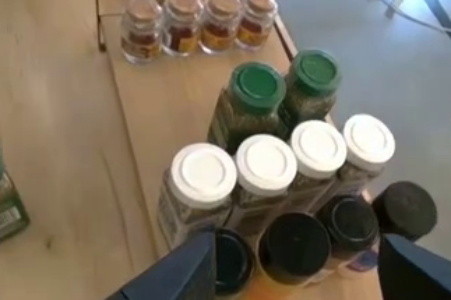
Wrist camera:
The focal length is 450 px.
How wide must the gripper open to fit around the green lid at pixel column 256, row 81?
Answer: About 4.3cm
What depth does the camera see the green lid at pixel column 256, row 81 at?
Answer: About 35.1cm
